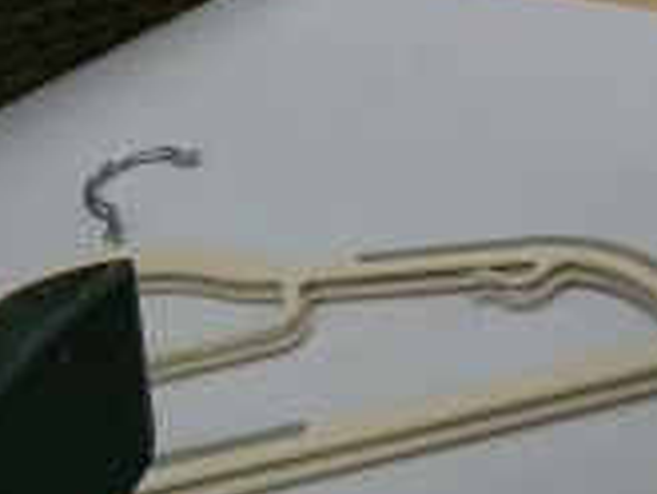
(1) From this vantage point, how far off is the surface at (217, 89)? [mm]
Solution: approx. 476 mm
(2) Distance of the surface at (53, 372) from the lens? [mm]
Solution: approx. 81 mm
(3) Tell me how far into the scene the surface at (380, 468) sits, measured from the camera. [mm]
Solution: approx. 258 mm
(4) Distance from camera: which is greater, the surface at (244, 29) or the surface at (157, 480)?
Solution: the surface at (244, 29)
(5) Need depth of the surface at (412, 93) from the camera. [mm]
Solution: approx. 430 mm
